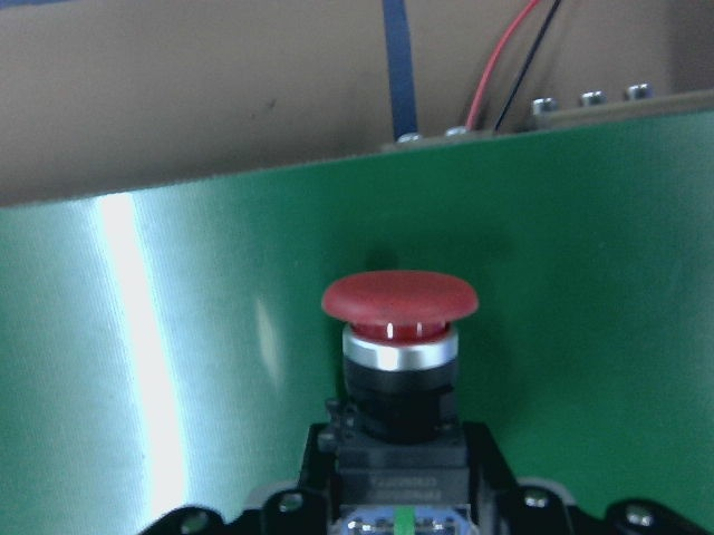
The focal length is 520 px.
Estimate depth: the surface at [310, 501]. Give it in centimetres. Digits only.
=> 11.3
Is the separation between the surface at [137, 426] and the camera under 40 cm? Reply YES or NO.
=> YES
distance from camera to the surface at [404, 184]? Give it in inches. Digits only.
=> 6.2
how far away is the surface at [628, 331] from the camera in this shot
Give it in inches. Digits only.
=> 6.4
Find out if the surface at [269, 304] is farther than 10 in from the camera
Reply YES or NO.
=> NO
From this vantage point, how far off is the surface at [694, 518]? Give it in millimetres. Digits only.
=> 171
